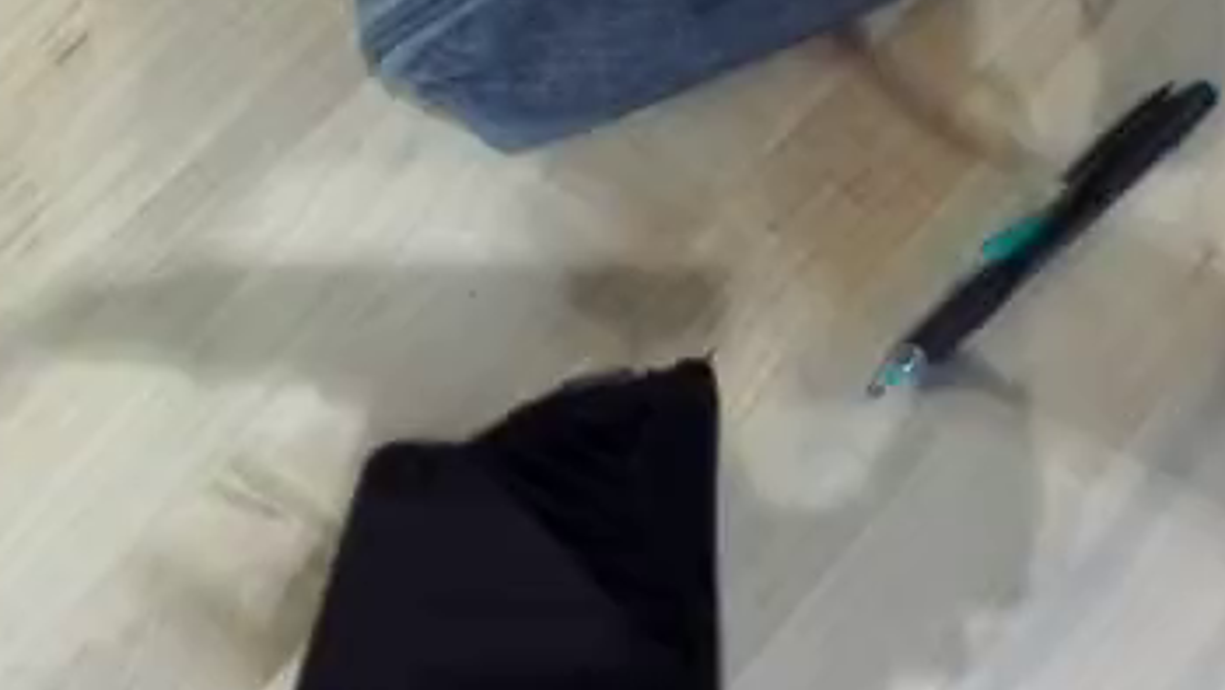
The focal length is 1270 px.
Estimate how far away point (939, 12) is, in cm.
38.3
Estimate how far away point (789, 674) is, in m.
0.352
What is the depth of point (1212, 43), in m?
0.405
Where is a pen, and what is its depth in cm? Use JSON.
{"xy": [1170, 113], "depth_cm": 38.9}
